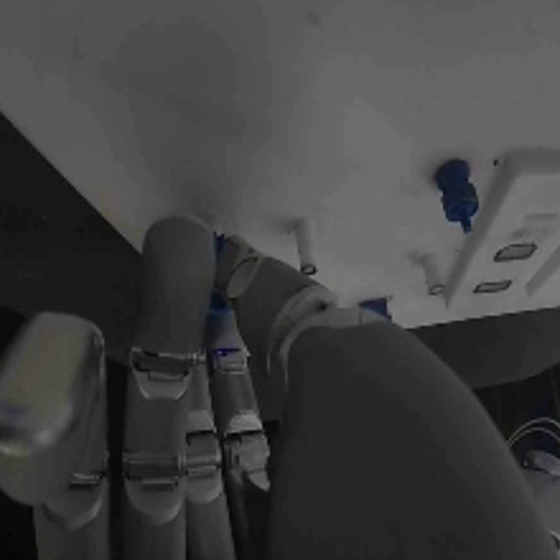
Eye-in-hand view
Estimate the distance between the camera and the spot at pixel [80, 276]. Use a full sentence.

In this image, the depth of the spot at pixel [80, 276] is roughly 16.7cm.

Estimate the distance between the camera and the spot at pixel [523, 240]. Use a full sentence.

In this image, the depth of the spot at pixel [523, 240] is roughly 14.8cm.

Estimate the distance between the camera and the spot at pixel [113, 148]. Use a full sentence.

In this image, the depth of the spot at pixel [113, 148] is roughly 10.4cm.

Estimate the distance between the camera and the spot at pixel [556, 316]. Use a full sentence.

In this image, the depth of the spot at pixel [556, 316] is roughly 27.3cm.

Estimate the distance between the camera and the spot at pixel [291, 154]. Use a full sentence.

In this image, the depth of the spot at pixel [291, 154] is roughly 11.6cm.

